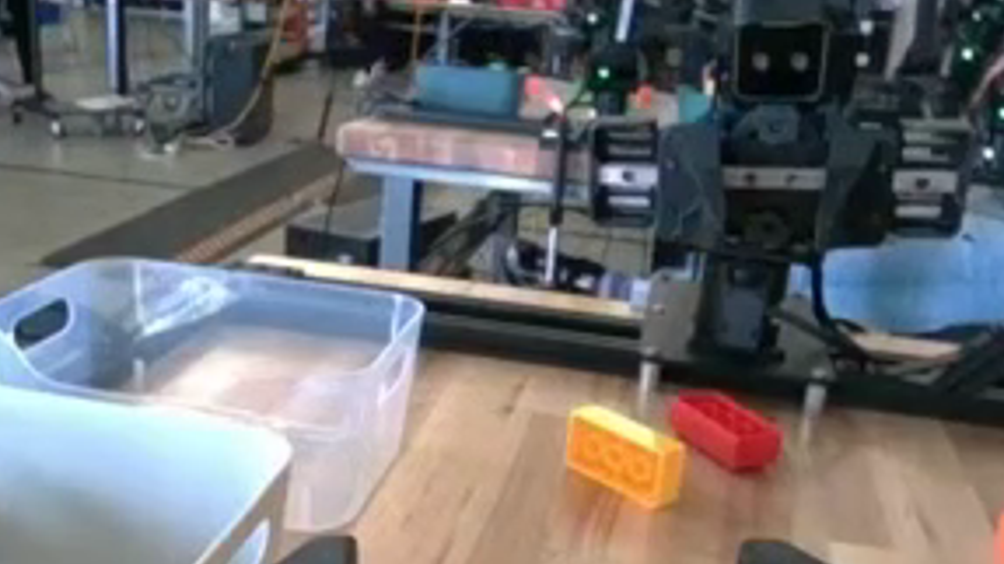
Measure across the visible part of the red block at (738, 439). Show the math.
Physical size: about 7.1 cm
Opposite edges: (673, 400), (775, 461)
Size in the image = sqrt((775 - 673)^2 + (461 - 400)^2) = 119 px
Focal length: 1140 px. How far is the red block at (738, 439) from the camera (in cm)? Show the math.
Distance from the camera = focal length * physical size / size in the image = 1140 * 7.1 / 119 = 68.0 cm
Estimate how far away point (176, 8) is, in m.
4.811
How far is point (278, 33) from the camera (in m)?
4.501
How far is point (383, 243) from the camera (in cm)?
185.2
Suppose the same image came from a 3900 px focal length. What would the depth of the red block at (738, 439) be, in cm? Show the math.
Distance from the camera = focal length * physical size / size in the image = 3900 * 7.1 / 119 = 232.7 cm
